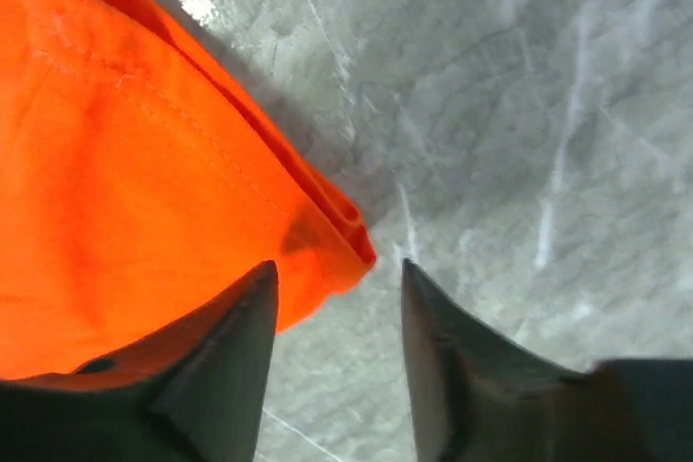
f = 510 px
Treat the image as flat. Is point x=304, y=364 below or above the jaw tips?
below
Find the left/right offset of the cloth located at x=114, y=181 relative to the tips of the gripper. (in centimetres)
6.5 cm to the left
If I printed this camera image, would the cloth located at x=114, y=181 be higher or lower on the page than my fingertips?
higher
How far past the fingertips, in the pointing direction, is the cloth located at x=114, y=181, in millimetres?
19 mm
